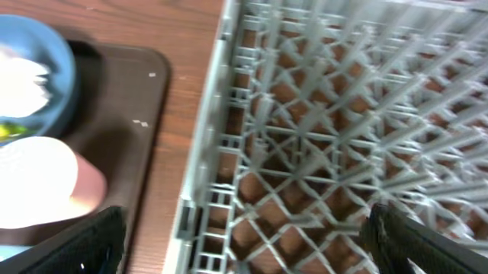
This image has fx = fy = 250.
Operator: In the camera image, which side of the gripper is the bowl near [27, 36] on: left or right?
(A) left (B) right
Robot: A
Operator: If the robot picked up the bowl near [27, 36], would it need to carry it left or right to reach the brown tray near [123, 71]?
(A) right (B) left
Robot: A
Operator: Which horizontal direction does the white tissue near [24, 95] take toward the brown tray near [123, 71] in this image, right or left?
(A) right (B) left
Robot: A
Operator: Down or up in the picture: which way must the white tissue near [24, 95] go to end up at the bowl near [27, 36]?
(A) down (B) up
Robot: B
